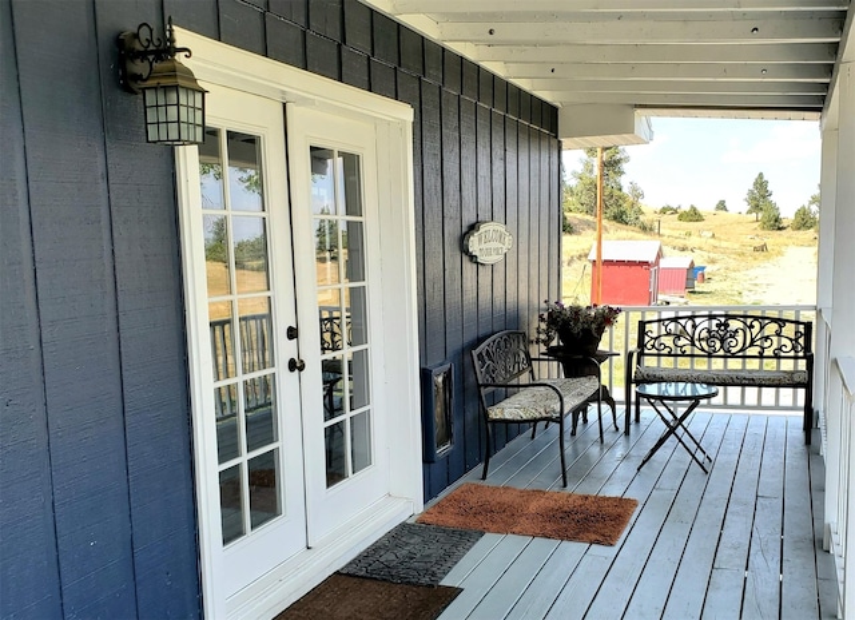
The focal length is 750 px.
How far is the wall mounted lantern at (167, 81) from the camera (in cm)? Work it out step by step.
Endpoints: (141, 22), (190, 145)
Actual span: about 37.5 cm
Span in pixels = sqrt((190 - 141)^2 + (145 - 22)^2) = 132 px
Distance from the camera = focal length * actual span / span in pixels = 750 * 37.5 / 132 = 213.1 cm
